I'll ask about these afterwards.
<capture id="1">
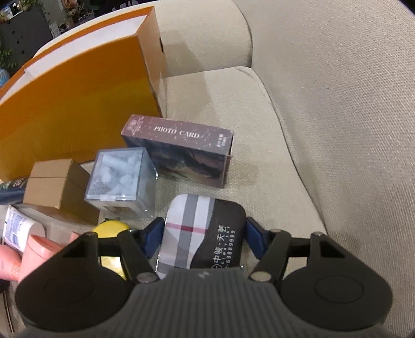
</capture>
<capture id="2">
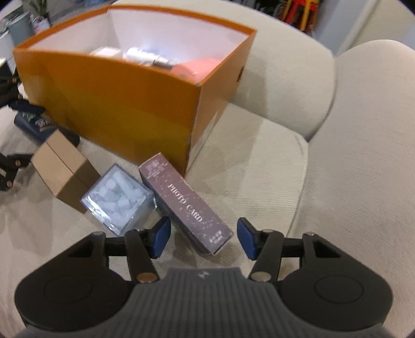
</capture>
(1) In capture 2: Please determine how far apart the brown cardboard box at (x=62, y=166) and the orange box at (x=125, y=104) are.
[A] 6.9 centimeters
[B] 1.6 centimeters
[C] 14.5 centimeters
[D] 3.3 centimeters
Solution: A
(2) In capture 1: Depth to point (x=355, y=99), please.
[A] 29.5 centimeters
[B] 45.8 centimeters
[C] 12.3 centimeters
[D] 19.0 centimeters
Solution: C
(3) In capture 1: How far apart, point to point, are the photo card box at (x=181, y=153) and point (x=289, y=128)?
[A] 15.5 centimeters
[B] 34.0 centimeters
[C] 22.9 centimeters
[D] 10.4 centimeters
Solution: A
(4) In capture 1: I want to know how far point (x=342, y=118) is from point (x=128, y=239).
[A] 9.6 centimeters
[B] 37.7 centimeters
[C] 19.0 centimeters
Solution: C
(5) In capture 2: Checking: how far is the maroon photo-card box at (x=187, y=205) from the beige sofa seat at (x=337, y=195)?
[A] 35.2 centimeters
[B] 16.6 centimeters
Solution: B
